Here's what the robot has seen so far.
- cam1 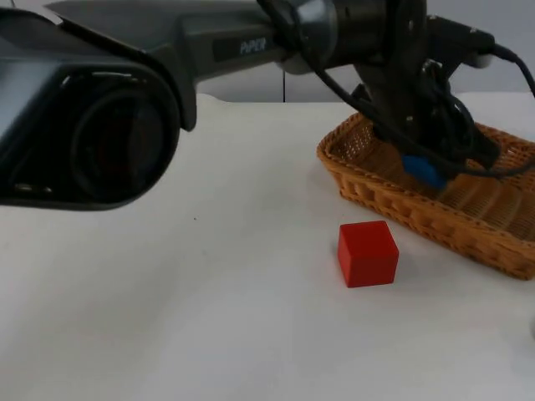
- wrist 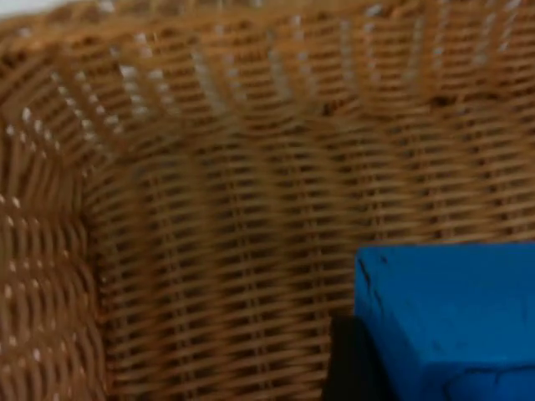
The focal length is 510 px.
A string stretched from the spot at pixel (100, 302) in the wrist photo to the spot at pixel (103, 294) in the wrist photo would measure 3 millimeters.
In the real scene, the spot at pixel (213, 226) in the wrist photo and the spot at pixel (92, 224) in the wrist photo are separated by 45 millimeters, point to point.
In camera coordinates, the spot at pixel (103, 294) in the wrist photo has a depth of 186 millimeters.
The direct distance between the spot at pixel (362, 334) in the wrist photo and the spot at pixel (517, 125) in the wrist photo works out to 139 millimeters.
